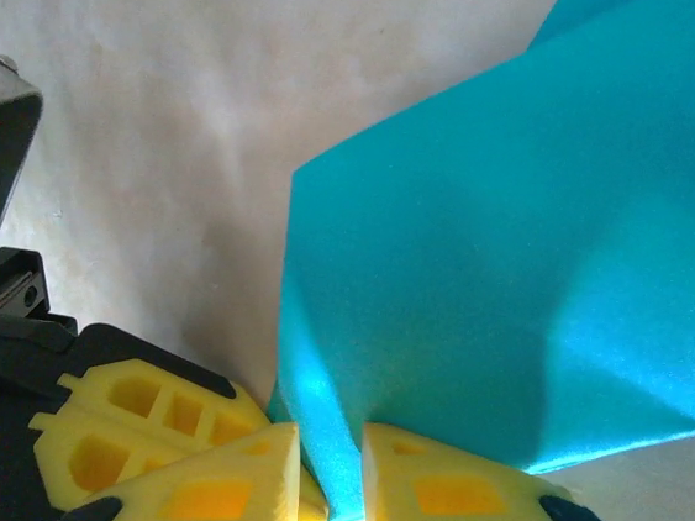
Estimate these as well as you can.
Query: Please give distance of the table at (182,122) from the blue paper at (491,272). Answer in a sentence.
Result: A string stretched from the table at (182,122) to the blue paper at (491,272) would measure 9.4 centimeters.
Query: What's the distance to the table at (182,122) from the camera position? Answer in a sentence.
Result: The distance from the camera to the table at (182,122) is 12.8 centimeters.
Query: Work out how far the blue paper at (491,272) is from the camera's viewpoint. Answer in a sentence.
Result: Relative to the camera, the blue paper at (491,272) sits at a depth of 7.1 centimeters.
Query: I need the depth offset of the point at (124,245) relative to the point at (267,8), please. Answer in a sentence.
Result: From the camera, the point at (124,245) is more distant than the point at (267,8) by 6.0 centimeters.
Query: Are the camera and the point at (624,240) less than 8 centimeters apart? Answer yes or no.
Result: Yes
